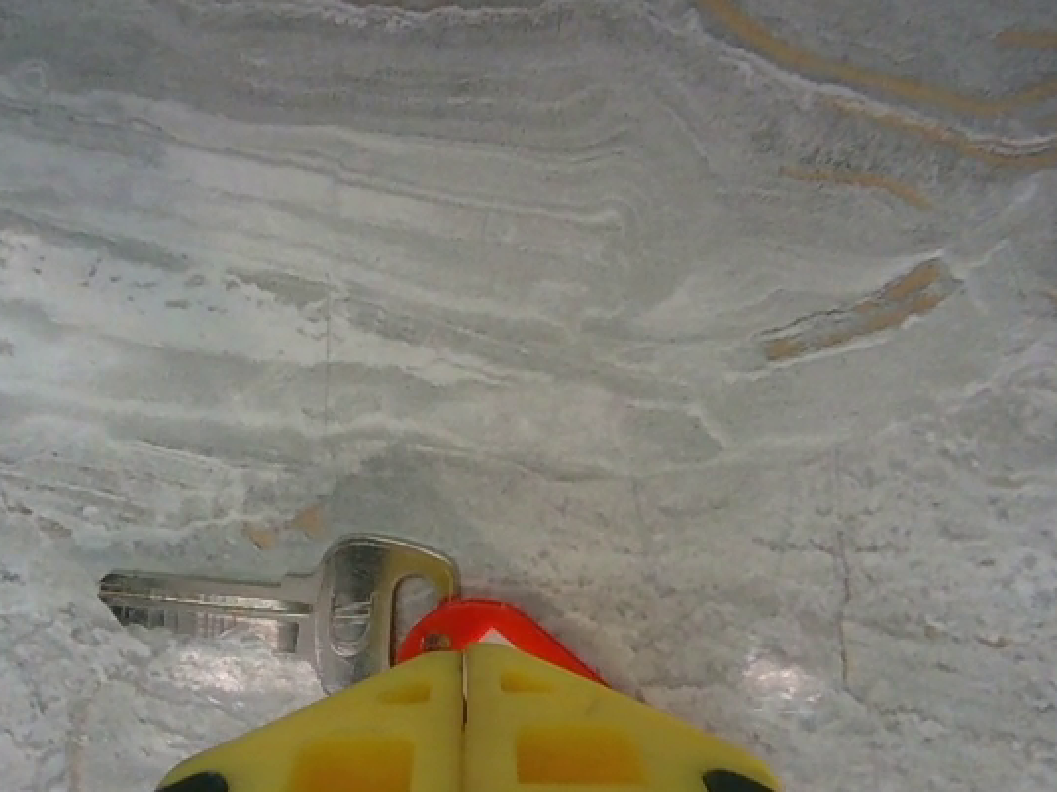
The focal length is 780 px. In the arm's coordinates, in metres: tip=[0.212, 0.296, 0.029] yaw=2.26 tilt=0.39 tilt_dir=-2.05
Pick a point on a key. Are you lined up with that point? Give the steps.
Key: at (286, 604)
Spot straight below the gripper: (475, 657)
Gap right in the picture ~ -0.027 m
Gap up in the picture ~ 0.004 m
Picture right, in the arm's axes = (cos(yaw), sin(yaw)) = (cos(2.26), sin(2.26)) = (-0.636, 0.772)
Picture up, in the arm's axes = (-sin(yaw), cos(yaw)) = (-0.772, -0.636)
Move = gap right * picture right + gap up * picture up = -0.027 * (-0.636, 0.772) + 0.004 * (-0.772, -0.636) = (0.014, -0.023) m
Goal = tip + move = (0.212, 0.296) + (0.014, -0.023) = (0.226, 0.273) m
Distance to move = sqrt(0.014**2 + (-0.023)**2) = 0.027 m
Lined up (within 0.02 m)? 0.027 >= 0.02, so no
